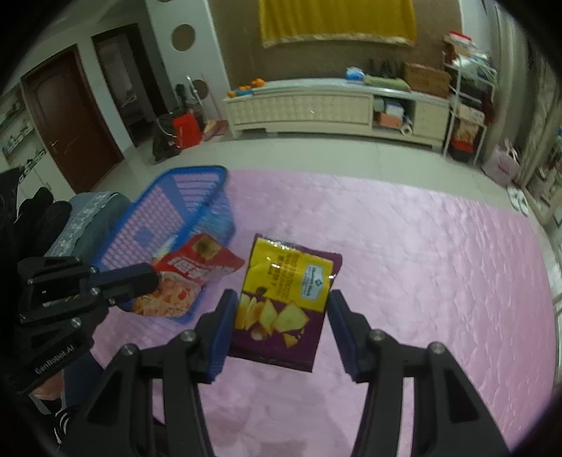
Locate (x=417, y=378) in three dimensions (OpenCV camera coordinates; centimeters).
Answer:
(5.7, 5.8, 6.3)

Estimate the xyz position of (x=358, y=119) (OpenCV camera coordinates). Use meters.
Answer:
(0.532, -0.835, 1.275)

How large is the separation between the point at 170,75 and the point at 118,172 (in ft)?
4.129

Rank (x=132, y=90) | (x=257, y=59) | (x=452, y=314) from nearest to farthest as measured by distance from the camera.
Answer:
1. (x=452, y=314)
2. (x=257, y=59)
3. (x=132, y=90)

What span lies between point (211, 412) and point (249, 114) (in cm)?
174.4

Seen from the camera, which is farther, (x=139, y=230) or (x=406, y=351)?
(x=139, y=230)

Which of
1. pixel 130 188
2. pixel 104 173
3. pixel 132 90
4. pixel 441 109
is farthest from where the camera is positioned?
pixel 132 90

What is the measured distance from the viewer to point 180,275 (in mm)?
148

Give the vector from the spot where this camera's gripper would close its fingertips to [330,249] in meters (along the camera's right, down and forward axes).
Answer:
(0.081, -0.019, 0.228)

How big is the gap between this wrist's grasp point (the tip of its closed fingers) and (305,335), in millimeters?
28

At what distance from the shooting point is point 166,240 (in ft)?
1.329

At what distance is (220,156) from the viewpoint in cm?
152.9

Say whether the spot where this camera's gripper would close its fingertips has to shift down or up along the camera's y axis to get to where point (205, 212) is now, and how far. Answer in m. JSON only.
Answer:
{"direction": "up", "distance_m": 0.073}

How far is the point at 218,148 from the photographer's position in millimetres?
1619

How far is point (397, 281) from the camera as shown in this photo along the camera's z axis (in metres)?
0.300

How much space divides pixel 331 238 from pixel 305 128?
4.442ft

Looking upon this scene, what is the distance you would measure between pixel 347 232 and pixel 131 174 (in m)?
2.262

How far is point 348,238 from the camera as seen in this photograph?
365mm

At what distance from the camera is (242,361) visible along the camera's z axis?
0.263 meters

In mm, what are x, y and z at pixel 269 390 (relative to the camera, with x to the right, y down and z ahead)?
(-16, 200, 234)

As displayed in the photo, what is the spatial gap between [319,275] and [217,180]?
256mm

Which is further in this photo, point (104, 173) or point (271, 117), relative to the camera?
point (104, 173)

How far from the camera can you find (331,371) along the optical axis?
9.41 inches

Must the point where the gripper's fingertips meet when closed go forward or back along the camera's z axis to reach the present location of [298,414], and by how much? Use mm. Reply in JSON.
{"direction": "forward", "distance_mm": 78}

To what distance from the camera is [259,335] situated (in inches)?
4.28

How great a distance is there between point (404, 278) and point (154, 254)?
0.457 m

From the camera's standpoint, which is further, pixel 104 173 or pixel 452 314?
pixel 104 173
